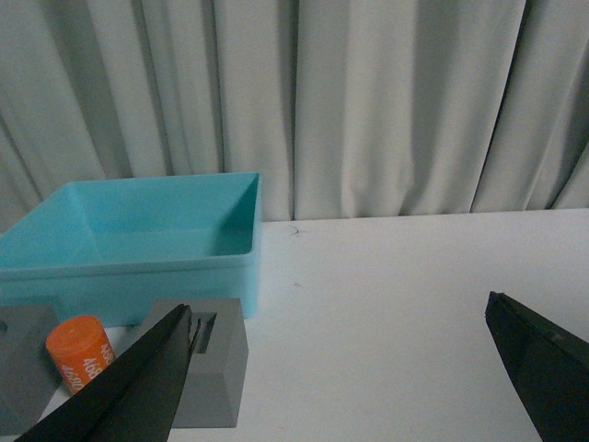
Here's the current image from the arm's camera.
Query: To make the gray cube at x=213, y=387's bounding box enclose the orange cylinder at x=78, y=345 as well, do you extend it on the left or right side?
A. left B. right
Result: A. left
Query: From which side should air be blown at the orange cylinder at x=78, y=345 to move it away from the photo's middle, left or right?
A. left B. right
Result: B. right
